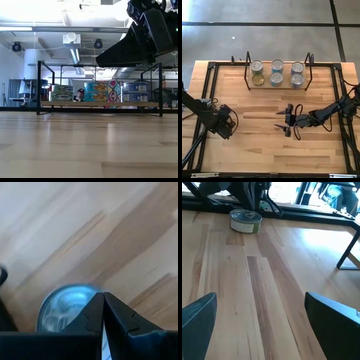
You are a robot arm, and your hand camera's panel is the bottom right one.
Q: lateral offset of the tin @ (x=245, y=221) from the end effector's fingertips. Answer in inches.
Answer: Roughly 0.6 in left for the tin @ (x=245, y=221).
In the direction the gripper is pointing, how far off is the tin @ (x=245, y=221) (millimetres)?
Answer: Estimated 324 mm.
